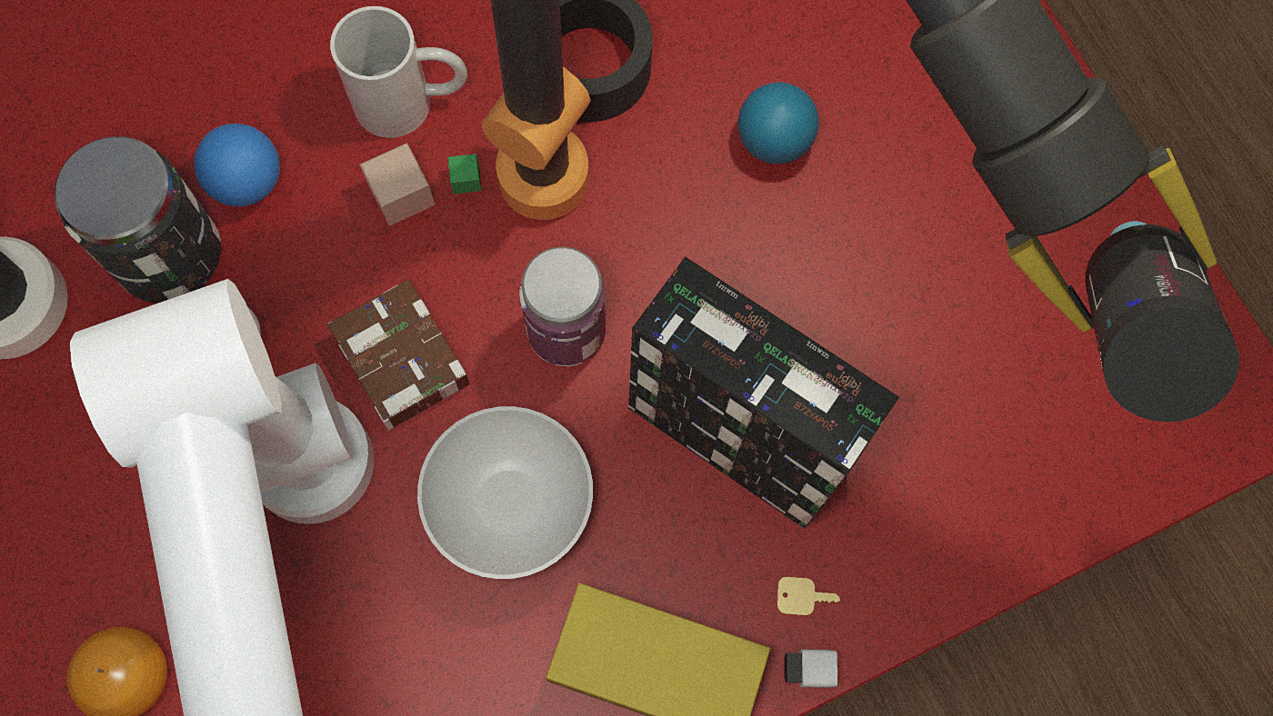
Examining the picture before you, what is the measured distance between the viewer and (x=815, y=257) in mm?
1106

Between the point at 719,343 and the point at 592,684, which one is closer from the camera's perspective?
the point at 719,343

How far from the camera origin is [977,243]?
1113 mm

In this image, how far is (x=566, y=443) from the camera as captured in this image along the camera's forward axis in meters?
1.02

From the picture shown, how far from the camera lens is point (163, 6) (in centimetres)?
116.5

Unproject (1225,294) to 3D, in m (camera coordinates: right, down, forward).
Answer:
(0.484, -0.052, 1.103)

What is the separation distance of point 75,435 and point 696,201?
1.736 feet

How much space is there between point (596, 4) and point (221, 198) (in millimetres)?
348

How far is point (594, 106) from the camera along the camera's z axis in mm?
1114

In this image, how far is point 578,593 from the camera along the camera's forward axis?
3.216 ft

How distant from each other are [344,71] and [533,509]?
0.37m

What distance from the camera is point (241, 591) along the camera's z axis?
0.65 meters

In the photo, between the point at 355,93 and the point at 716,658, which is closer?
the point at 716,658

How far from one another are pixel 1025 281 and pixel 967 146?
0.13 metres

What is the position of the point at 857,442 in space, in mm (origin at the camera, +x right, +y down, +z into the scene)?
(140, 53, 851)

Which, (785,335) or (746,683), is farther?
(746,683)

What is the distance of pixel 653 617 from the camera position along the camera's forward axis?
0.98m
